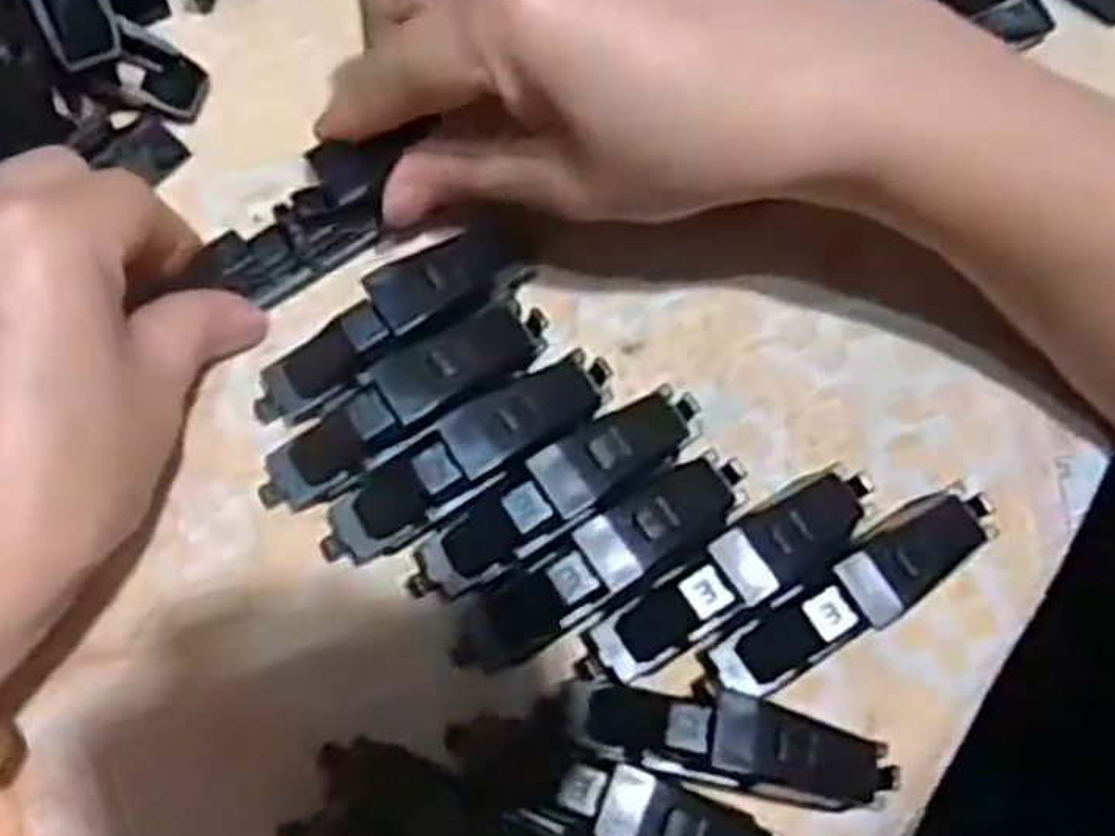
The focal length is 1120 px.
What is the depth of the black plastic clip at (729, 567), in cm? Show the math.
Edges: (585, 665), (866, 496)
True span ≈ 8.0 cm
Span in the image = sqrt((866 - 585)^2 + (665 - 496)^2) = 328 px
Distance = focal length * true span / span in the image = 1120 * 8.0 / 328 = 27.3 cm
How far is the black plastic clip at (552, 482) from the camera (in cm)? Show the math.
Edges: (408, 590), (689, 401)
True span ≈ 8.4 cm
Span in the image = sqrt((689 - 408)^2 + (590 - 401)^2) = 339 px
Distance = focal length * true span / span in the image = 1120 * 8.4 / 339 = 27.8 cm
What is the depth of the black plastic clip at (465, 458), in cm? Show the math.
Edges: (325, 553), (600, 363)
True span ≈ 8.4 cm
Span in the image = sqrt((600 - 325)^2 + (553 - 363)^2) = 334 px
Distance = focal length * true span / span in the image = 1120 * 8.4 / 334 = 28.2 cm
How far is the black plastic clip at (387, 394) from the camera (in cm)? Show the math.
Edges: (261, 495), (530, 316)
True span ≈ 8.2 cm
Span in the image = sqrt((530 - 261)^2 + (495 - 316)^2) = 323 px
Distance = focal length * true span / span in the image = 1120 * 8.2 / 323 = 28.4 cm
